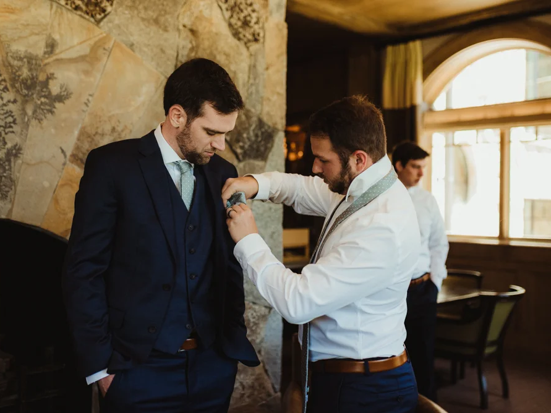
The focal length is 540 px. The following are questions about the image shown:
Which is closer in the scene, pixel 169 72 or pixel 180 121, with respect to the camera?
pixel 180 121

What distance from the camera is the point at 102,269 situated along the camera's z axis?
1.50 m

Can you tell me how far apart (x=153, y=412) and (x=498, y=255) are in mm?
4506

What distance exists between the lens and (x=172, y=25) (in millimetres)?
2390

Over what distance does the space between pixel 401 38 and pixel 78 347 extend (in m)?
5.38

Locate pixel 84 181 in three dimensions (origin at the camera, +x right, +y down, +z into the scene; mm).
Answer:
(-533, -70, 1508)

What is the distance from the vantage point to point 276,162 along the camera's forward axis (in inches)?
112

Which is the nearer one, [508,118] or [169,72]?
[169,72]

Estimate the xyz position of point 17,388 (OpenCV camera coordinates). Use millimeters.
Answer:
(-1074, 757, 2249)

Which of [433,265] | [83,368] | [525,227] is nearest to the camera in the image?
[83,368]

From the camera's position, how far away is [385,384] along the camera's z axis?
153 centimetres

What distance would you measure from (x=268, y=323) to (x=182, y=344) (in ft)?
4.21

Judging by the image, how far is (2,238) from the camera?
2.23 m

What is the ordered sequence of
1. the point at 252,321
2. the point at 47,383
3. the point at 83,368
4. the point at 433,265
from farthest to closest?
the point at 433,265 > the point at 252,321 > the point at 47,383 > the point at 83,368

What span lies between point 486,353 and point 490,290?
5.48 ft

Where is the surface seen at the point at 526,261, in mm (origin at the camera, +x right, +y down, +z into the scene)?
(2391, 521, 5061)

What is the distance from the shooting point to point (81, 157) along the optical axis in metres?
2.10

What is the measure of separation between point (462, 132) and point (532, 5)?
1.45m

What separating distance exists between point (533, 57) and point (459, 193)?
1.57 m

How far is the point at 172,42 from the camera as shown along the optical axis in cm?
239

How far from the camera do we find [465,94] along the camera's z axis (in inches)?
229

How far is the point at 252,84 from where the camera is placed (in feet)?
8.92

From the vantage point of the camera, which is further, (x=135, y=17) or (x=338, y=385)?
(x=135, y=17)
